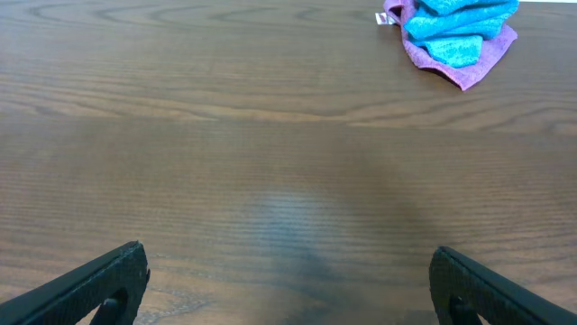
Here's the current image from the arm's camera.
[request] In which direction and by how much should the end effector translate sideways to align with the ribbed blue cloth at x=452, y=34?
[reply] Roughly 222 mm to the right.
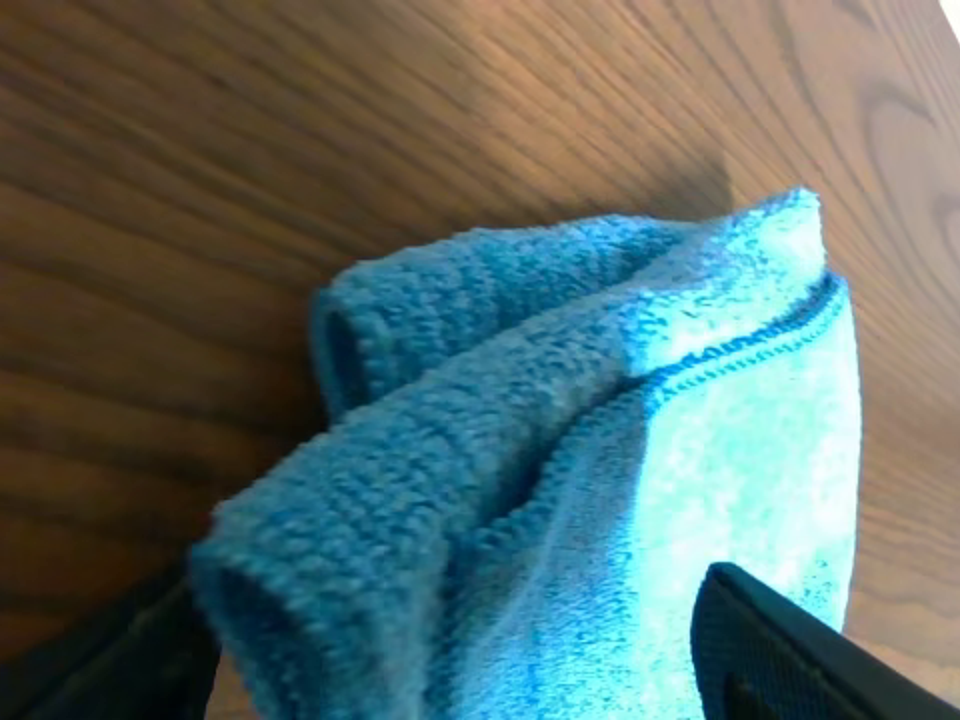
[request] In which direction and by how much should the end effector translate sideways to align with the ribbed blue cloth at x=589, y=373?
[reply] Roughly 21 mm to the right.
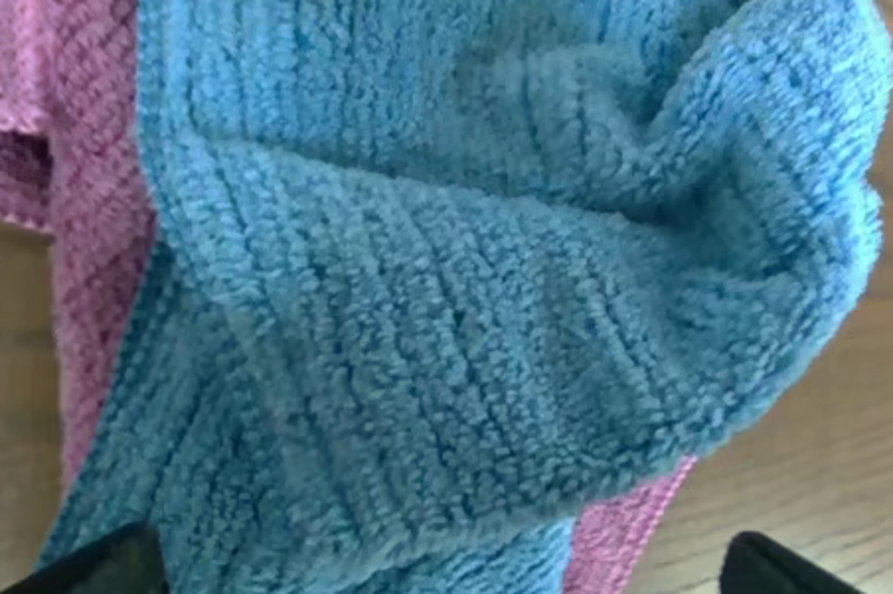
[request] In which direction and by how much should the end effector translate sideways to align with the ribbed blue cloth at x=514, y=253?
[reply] Roughly 12 mm to the right.
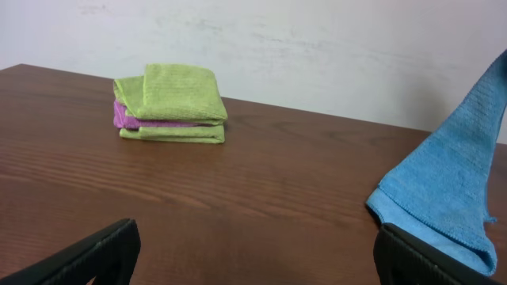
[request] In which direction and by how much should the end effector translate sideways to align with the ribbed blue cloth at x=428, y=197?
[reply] Roughly 265 mm to the right.
